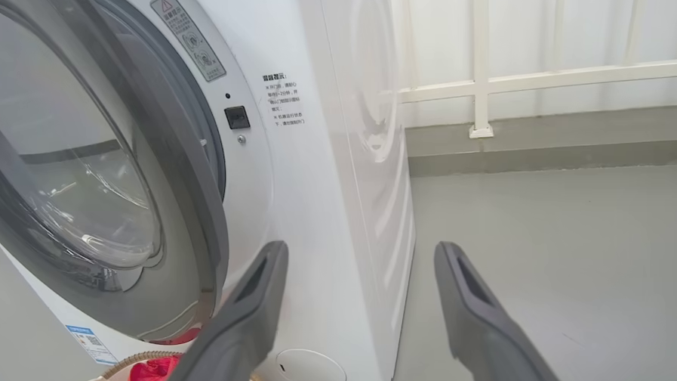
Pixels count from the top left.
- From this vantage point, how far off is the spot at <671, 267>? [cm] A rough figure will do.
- 69 cm from the camera.
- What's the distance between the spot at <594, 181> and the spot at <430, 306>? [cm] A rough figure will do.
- Around 65 cm.
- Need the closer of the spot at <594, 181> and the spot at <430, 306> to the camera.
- The spot at <430, 306>.
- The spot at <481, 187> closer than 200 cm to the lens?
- Yep.
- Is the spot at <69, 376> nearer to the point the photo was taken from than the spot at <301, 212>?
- Nope.
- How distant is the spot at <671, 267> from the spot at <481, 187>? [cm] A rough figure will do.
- Best guess: 50 cm.
